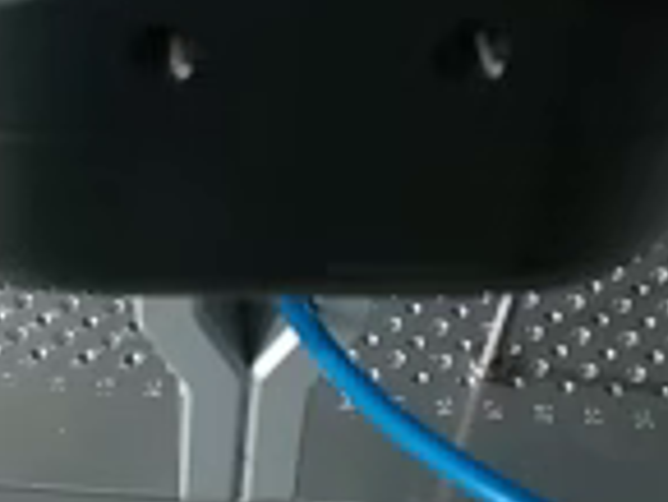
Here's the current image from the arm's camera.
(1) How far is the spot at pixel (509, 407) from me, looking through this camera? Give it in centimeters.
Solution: Estimated at 58.6 centimeters.
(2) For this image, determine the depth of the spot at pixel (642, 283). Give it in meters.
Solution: I'd say 0.650 meters.
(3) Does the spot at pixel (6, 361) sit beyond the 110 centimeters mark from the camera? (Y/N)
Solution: N
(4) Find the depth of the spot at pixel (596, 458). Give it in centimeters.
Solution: Its depth is about 57.2 centimeters.
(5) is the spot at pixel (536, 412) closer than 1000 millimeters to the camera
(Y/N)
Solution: Y
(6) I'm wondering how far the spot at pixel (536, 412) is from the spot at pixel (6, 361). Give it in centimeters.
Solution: About 21.9 centimeters, straight-line.
